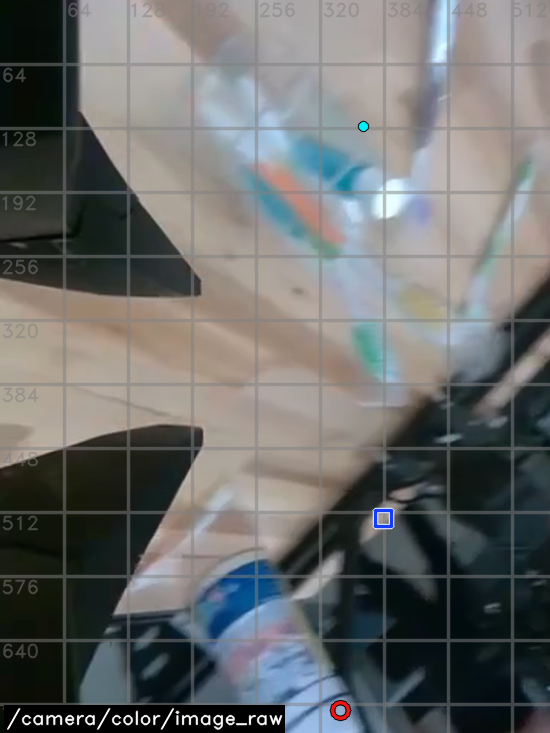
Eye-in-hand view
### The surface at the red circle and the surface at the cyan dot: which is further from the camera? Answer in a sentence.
Of the surface at the red circle and the surface at the cyan dot, the more distant from the viewpoint is the surface at the red circle.

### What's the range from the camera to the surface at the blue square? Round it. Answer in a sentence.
The estimated depth of the surface at the blue square from the camera is 79 centimetres.

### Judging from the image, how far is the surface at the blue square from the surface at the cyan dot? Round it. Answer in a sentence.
The surface at the blue square and the surface at the cyan dot are 62 centimetres apart.

